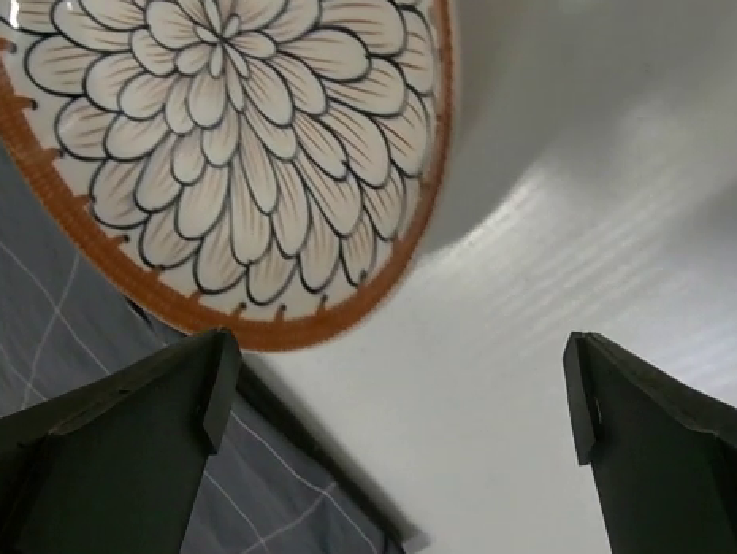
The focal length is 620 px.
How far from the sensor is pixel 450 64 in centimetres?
17.2

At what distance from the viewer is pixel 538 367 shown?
0.21 metres

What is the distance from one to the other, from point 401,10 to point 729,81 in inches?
3.52

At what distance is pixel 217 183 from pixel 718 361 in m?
0.19

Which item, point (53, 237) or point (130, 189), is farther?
point (53, 237)

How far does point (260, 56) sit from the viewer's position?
0.693ft

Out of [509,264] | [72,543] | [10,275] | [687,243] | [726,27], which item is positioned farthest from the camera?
[10,275]

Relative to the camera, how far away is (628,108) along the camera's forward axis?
0.16 m

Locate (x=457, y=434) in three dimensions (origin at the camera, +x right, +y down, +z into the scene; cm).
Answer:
(3.5, 6.1, 24.2)

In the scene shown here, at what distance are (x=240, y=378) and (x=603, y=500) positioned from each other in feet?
0.67

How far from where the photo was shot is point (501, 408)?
22.4 cm

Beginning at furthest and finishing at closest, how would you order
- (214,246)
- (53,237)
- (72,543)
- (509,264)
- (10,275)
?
1. (10,275)
2. (53,237)
3. (214,246)
4. (509,264)
5. (72,543)

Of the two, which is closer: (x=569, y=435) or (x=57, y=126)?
(x=569, y=435)

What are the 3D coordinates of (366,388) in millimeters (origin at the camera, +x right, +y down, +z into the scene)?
(0, 46, 258)

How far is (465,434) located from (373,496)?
7.4 centimetres

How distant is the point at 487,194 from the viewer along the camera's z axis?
0.620 feet

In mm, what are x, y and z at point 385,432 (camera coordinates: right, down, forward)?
(8, 65, 264)

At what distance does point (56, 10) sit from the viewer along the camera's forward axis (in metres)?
0.23

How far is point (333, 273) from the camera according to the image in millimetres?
206

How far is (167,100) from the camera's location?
242mm

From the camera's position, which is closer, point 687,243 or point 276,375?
point 687,243

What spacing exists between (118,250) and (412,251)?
138 mm

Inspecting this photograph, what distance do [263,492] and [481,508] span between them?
0.12 metres
